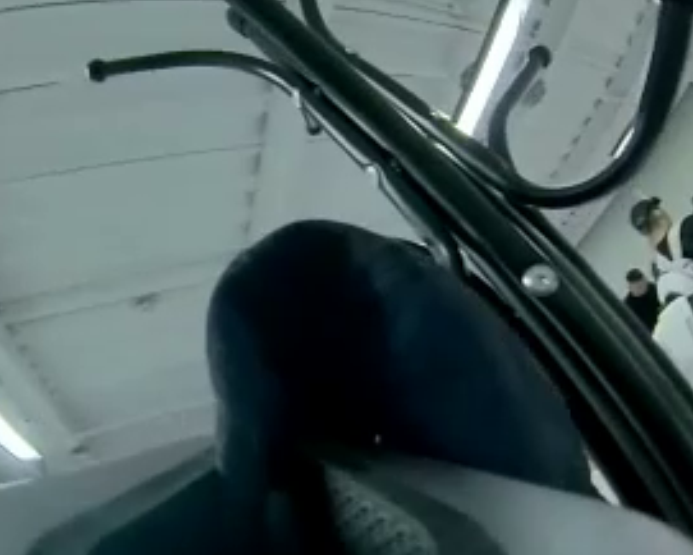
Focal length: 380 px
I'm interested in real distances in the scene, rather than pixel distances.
How far does the spot at pixel (x=93, y=8) sit from the spot at pixel (x=448, y=54)? No need to be exact.
Around 198 centimetres
The spot at pixel (x=609, y=141) and the spot at pixel (x=556, y=95): which is further from the camera?
The spot at pixel (x=609, y=141)
From the spot at pixel (x=556, y=95), how far is the spot at pixel (x=6, y=287)? No need to be exact.
Around 440 centimetres
Of the two, the spot at pixel (x=93, y=8) and the spot at pixel (x=448, y=54), which one is farther back?
The spot at pixel (x=448, y=54)
How far does the camera sit from the spot at pixel (x=144, y=257)? No need to be exact.
Around 213 centimetres
Give the 3D distance separating the spot at pixel (x=609, y=141) and the spot at pixel (x=157, y=382). No need to be exact.
Around 564 centimetres
The spot at pixel (x=6, y=287) is how far from the camera? No need to be exact.
Around 167 centimetres
Range to the spot at pixel (x=157, y=382)? No need to be exact.
Around 330 centimetres
